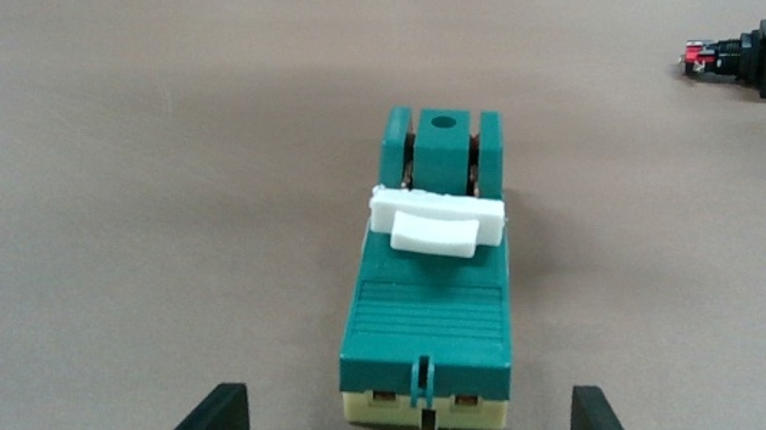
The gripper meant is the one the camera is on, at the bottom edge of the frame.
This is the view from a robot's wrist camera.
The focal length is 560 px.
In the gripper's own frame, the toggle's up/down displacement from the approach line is 5.9 cm up.
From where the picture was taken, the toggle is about 15.5 cm away.
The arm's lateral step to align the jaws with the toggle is 0.8 cm to the right.
